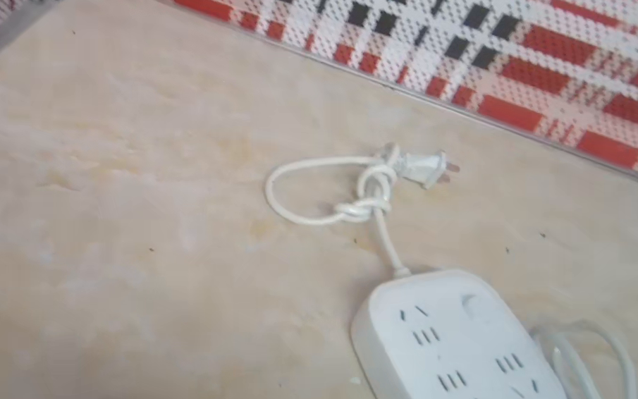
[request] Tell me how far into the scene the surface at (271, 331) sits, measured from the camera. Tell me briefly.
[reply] Looks like 28.0 cm.
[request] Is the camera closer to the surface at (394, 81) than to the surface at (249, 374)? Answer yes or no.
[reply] no
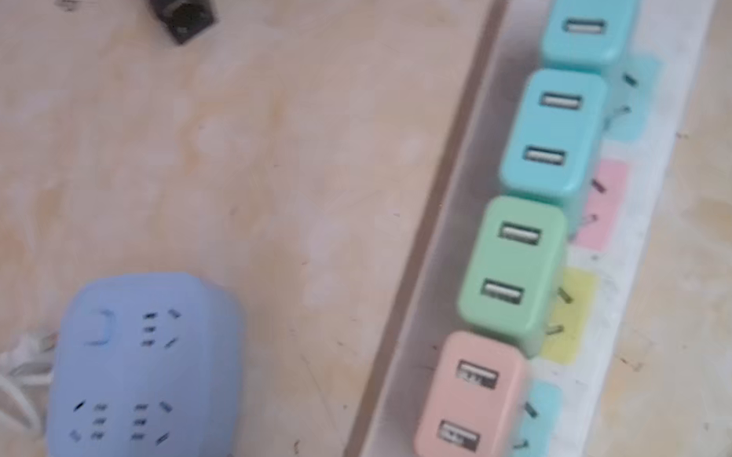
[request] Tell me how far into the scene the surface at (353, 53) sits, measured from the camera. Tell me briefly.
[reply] Looks like 30.4 cm.
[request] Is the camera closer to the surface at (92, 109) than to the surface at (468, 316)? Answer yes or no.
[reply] no
